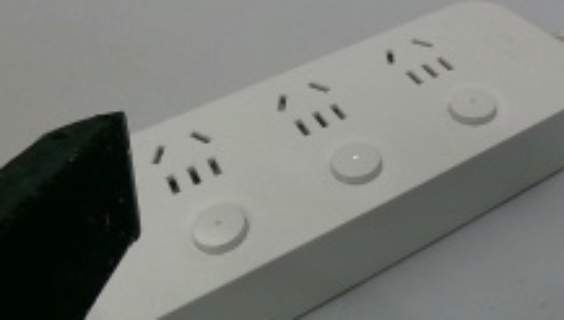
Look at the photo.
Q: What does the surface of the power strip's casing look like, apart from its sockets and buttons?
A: It is plain and smooth, with no bold pattern.
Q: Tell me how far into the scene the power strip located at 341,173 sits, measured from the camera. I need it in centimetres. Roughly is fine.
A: 16
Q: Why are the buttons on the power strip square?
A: The buttons on the power strip are actually round, not square.
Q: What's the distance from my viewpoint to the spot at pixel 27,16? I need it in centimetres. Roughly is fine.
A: 30
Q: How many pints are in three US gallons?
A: 24 pints
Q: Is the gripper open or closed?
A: It's not possible to tell, because only one dark finger or jaw is visible at the left edge.
